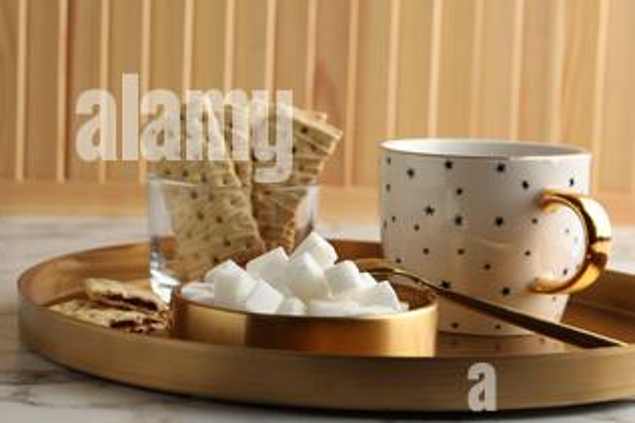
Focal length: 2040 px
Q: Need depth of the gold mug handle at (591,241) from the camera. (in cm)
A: 86.3 cm.
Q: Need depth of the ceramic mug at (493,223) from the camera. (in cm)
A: 88.2 cm.
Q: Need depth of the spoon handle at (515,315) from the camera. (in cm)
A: 86.1 cm.
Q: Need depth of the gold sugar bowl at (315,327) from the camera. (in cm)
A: 79.8 cm.
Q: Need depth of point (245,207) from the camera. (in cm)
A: 98.6 cm.
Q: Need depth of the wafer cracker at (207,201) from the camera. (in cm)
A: 98.0 cm.
